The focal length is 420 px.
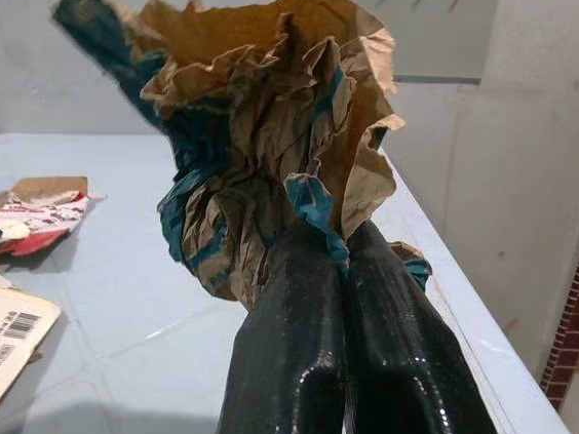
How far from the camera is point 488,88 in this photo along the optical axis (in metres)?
0.776

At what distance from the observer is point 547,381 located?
0.932m

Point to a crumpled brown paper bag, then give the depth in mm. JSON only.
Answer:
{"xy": [272, 127], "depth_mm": 119}

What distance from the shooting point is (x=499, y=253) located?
2.850ft

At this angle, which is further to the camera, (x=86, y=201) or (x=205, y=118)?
(x=86, y=201)

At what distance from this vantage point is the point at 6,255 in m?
0.337

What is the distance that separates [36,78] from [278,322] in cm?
96.3

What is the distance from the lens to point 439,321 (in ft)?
0.215

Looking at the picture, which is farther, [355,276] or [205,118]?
[205,118]

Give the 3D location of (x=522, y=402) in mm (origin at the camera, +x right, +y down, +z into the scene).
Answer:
(117, 93, 207)

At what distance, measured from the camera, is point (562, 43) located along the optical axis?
743mm

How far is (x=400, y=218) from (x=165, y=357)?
28.8cm

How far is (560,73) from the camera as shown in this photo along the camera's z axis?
0.762 metres

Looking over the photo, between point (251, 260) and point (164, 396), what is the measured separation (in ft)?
0.388

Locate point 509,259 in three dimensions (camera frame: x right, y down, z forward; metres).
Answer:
(0.464, 0.089, 0.871)

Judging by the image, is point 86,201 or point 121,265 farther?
point 86,201

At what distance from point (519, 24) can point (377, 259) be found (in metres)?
0.844

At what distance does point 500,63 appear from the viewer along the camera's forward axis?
29.84 inches
